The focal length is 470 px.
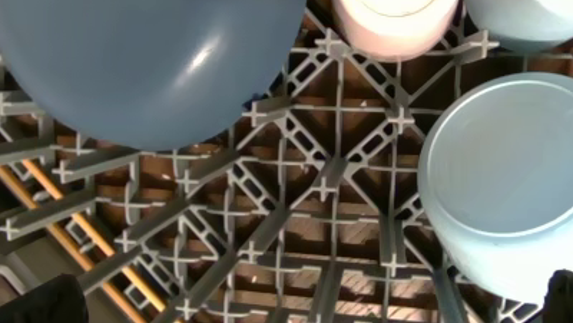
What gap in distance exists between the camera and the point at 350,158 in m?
0.313

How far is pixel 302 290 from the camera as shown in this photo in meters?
0.347

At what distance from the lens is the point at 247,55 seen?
0.760 ft

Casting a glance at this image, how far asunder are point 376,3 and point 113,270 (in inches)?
9.69

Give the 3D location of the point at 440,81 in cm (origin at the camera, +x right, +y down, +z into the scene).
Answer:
(10.0, -5.2, 29.6)

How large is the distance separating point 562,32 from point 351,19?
0.108 meters

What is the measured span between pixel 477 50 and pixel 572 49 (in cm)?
7.5

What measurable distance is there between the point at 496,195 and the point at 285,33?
0.426 feet

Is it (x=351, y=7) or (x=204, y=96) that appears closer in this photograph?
(x=351, y=7)

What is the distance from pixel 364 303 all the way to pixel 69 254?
22.9cm

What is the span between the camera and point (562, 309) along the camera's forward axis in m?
0.088

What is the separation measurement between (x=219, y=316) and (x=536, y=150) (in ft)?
0.841

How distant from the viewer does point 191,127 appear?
10.03 inches

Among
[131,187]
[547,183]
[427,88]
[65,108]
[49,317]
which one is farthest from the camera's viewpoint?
[131,187]

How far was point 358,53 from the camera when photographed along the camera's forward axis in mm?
298

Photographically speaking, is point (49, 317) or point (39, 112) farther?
point (39, 112)

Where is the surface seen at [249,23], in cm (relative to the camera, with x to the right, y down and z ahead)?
(-1.7, -6.7, 22.3)

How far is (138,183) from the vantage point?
0.352m

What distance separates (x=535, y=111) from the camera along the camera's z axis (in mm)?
216

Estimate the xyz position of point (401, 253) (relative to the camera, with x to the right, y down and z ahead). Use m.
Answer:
(0.073, 0.057, 0.292)

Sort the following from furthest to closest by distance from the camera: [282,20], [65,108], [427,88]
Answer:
[427,88] → [65,108] → [282,20]

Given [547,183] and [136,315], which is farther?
[136,315]

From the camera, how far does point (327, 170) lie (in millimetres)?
307
